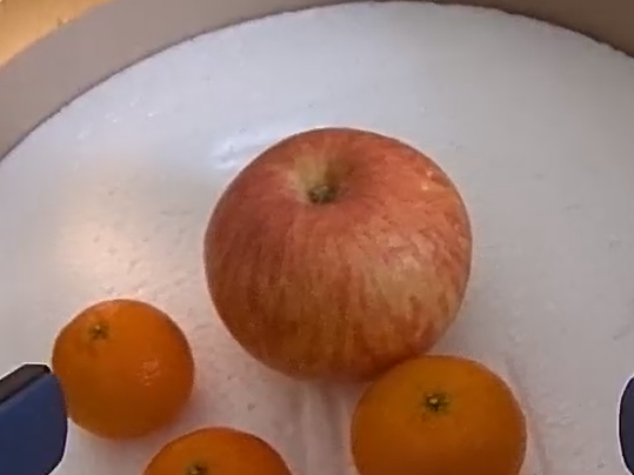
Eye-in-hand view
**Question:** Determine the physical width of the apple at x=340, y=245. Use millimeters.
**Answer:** 77 millimeters

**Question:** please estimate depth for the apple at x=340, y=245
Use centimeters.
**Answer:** 23.4 centimeters

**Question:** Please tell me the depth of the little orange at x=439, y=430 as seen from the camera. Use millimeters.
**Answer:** 218 millimeters

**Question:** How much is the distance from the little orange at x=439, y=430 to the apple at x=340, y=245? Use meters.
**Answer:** 0.056 meters

